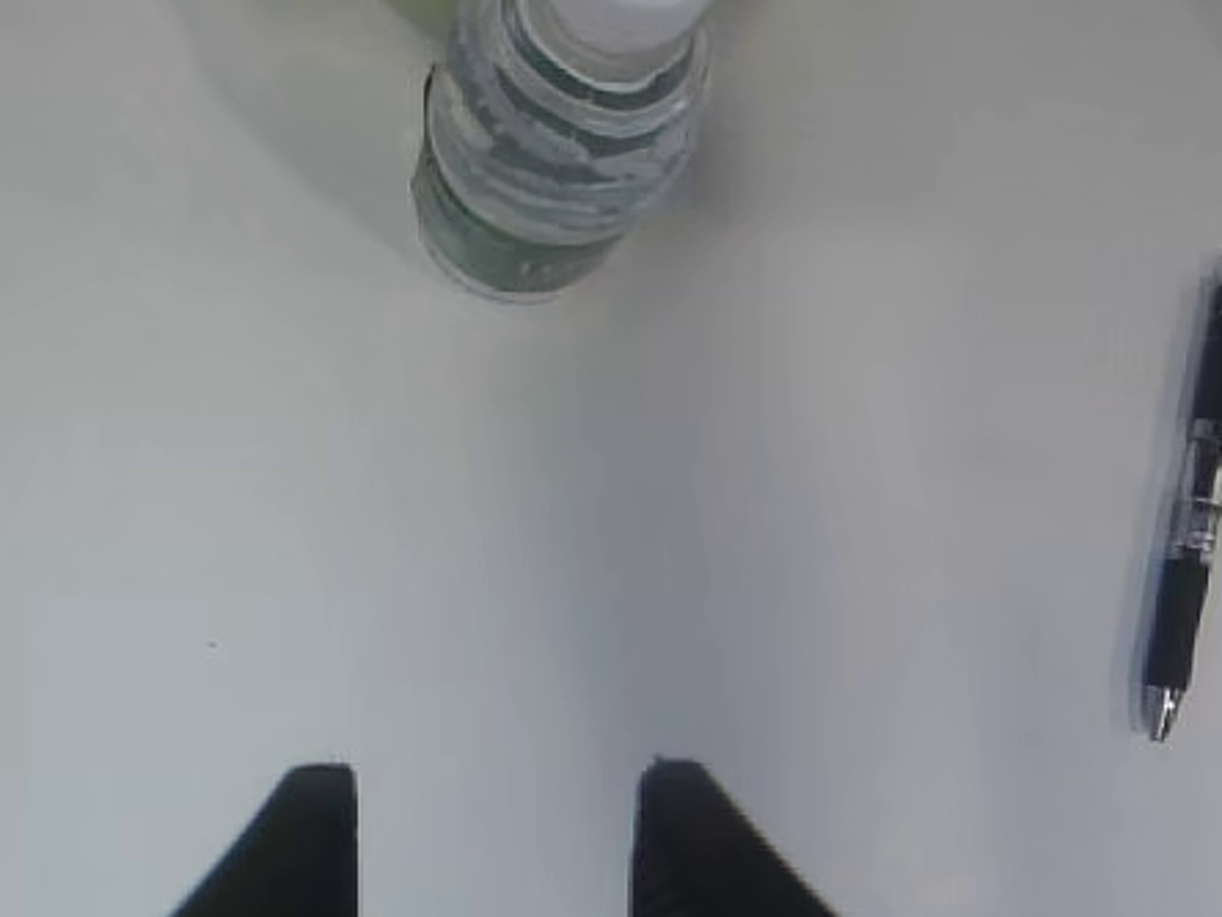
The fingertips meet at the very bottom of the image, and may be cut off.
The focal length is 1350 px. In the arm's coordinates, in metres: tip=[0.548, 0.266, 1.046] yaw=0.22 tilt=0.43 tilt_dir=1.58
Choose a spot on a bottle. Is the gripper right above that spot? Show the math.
Bottle: pixel (571, 75)
Spot straight below the gripper: (395, 680)
Offset right in the image ≈ 0.027 m
Offset up in the image ≈ 0.123 m
Image right, in the arm's axes = (cos(yaw), sin(yaw)) = (cos(0.22), sin(0.22)) = (0.976, 0.218)
Image up, in the arm's axes = (-sin(yaw), cos(yaw)) = (-0.218, 0.976)
Move = offset right × image right + offset up × image up = 0.027 × (0.976, 0.218) + 0.123 × (-0.218, 0.976) = (0.000, 0.126) m
New position = tip + move = (0.548, 0.266) + (0.000, 0.126) = (0.548, 0.392) m
Distance to move = √(0.000² + 0.126²) = 0.126 m
Lined up (within 0.02 m)? 0.126 ≥ 0.02, so no
